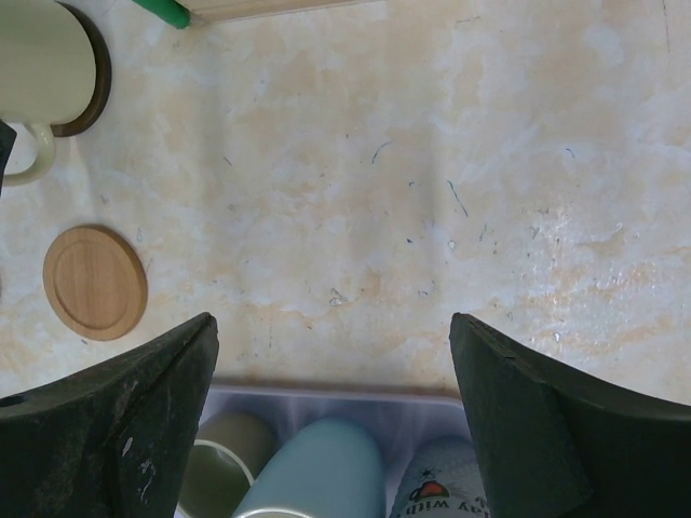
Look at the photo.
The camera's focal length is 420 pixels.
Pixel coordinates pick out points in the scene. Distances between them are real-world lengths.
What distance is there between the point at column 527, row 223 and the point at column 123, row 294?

I get 0.285 m.

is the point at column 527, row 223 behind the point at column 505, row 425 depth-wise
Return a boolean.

True

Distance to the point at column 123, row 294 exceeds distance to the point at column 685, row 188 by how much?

The point at column 123, row 294 is 0.089 m farther back.

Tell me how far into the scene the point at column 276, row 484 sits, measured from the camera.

It's about 0.214 m away.

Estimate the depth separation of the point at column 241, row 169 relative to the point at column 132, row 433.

My estimate is 0.195 m.

